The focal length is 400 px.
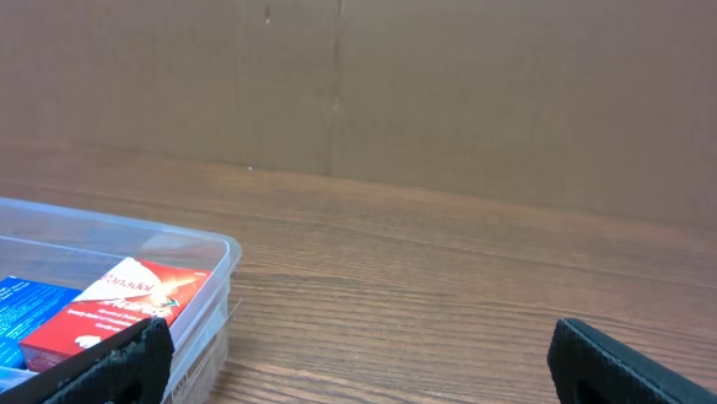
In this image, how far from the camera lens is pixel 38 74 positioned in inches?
24.26

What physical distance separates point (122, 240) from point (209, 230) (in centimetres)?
18.2

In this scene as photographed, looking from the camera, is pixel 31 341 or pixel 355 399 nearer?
pixel 31 341

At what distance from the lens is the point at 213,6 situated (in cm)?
54.1

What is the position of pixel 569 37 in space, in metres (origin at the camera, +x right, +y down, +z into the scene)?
(0.271, -0.211, 0.506)

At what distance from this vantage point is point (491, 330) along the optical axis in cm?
36.7

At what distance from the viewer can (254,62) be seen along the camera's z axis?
568 mm

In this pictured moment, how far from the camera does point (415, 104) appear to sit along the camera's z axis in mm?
568

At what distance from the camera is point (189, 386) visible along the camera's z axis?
0.24m

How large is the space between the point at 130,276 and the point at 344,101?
389 millimetres

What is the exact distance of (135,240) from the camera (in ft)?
0.95

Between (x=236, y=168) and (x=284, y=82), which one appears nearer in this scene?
(x=284, y=82)

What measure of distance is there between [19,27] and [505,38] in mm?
709

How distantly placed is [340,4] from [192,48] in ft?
0.74

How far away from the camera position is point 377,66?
55.1cm

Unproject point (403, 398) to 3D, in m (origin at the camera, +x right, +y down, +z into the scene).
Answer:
(0.033, 0.145, 0.296)

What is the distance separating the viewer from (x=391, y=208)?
0.56 m

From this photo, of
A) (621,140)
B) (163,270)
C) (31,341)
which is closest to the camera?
(31,341)

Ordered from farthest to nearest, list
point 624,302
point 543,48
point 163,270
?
point 543,48 > point 624,302 > point 163,270

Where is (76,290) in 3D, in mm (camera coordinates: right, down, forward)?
(-223, 70, 311)

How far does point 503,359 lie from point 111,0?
0.67 m

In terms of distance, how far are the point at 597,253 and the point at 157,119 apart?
0.67m

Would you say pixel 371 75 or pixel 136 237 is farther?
pixel 371 75
